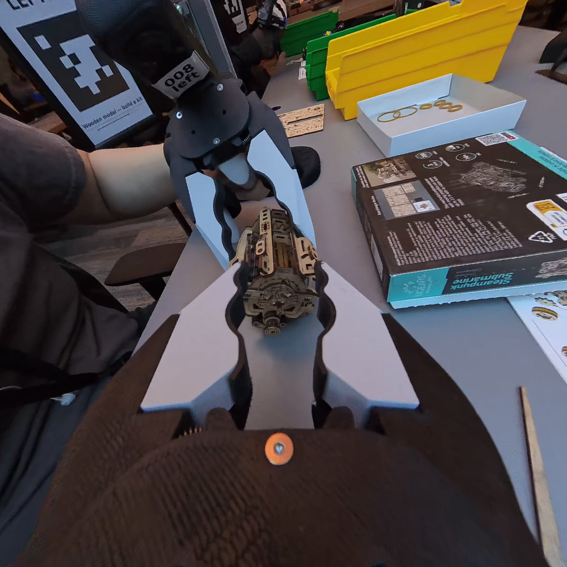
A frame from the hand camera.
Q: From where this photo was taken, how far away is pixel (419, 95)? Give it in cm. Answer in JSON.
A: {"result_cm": 44.0}
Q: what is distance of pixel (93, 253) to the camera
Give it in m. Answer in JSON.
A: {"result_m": 1.855}
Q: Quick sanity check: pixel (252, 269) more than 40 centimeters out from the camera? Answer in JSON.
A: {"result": false}
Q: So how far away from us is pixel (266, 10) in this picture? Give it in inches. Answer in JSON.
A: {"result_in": 31.1}
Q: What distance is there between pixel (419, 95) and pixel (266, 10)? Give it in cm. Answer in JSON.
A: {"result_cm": 72.7}
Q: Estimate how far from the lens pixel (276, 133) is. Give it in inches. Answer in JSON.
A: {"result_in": 7.3}
